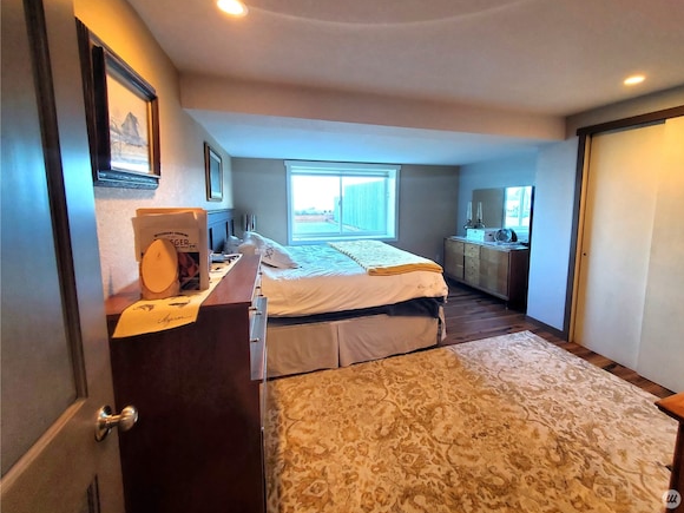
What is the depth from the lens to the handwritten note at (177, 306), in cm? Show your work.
Edges: (118, 318), (240, 259)
Actual span across the line of sight ≈ 43.2 cm
Span in pixels = √((240 − 118)² + (318 − 259)²) = 136 px
Focal length ≈ 300 px
Depth = focal length × actual span / span in pixels = 300 × 43.2 / 136 = 95.3 cm
